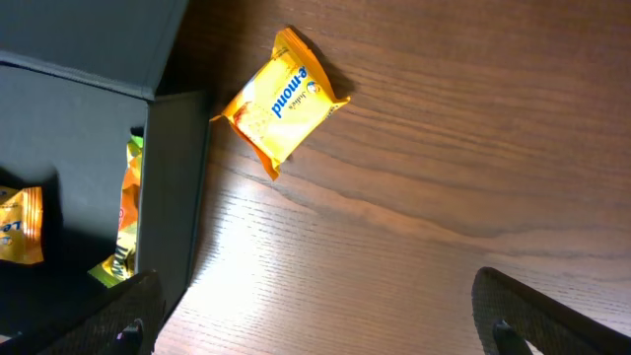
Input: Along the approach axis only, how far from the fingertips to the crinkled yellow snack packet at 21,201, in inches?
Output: 5.2 inches
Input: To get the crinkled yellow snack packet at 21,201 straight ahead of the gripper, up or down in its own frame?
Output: Down
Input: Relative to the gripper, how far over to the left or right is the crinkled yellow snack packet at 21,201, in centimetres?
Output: Left by 21.7 centimetres
